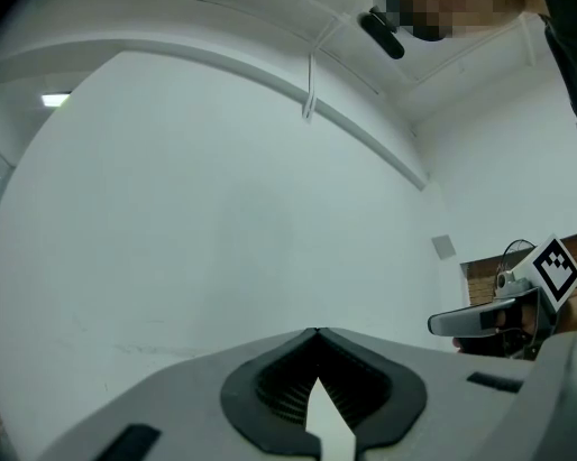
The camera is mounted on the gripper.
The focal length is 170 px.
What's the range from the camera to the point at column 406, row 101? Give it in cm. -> 141.6
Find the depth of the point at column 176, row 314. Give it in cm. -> 34.1
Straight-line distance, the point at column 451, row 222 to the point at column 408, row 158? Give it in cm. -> 69.0
